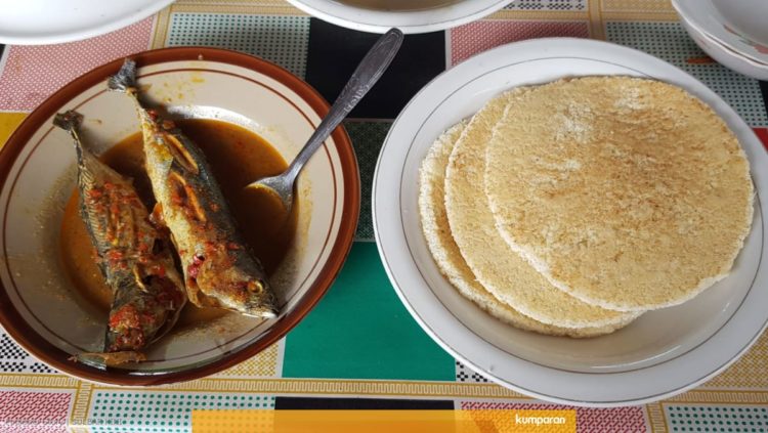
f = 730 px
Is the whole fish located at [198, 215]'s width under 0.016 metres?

No.

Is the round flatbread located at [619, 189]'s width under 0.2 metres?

Yes.

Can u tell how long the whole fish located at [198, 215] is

I make the whole fish located at [198, 215] about 180 millimetres.

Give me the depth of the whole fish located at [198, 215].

Roughly 469 millimetres from the viewpoint.

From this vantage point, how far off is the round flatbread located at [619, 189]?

It's about 406 millimetres away.

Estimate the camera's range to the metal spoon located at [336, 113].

The camera is 462 millimetres from the metal spoon located at [336, 113].

